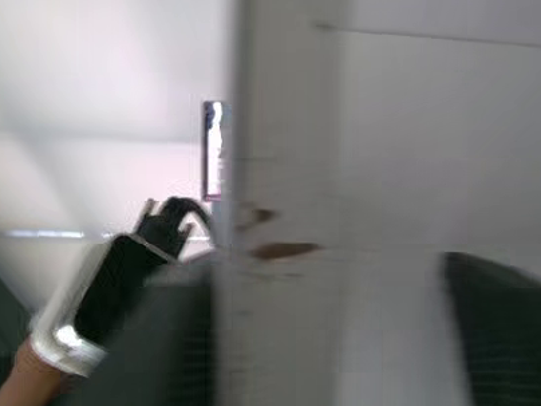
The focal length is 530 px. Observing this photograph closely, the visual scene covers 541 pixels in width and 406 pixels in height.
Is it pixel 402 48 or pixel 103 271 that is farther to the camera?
pixel 103 271

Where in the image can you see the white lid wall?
(281,303)

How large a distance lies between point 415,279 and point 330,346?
2.3 cm

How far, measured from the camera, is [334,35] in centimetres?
10.6

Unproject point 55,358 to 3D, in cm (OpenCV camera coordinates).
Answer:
(-7.1, 5.2, 17.5)

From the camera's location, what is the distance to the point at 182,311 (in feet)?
0.26

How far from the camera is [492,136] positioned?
111 millimetres

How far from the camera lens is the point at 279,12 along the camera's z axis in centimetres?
10.0

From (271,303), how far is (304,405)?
20 mm

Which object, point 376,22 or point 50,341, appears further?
point 50,341

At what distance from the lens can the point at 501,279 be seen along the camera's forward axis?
0.09 meters

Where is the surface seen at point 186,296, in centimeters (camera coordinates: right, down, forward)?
(-1.3, 1.4, 8.1)

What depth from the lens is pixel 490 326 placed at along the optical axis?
0.08 meters

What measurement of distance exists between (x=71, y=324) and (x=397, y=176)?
0.12m

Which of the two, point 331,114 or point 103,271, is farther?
point 103,271

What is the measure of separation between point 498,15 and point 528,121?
0.078 ft

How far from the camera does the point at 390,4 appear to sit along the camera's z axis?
112 millimetres

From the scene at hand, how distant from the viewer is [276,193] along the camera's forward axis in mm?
96
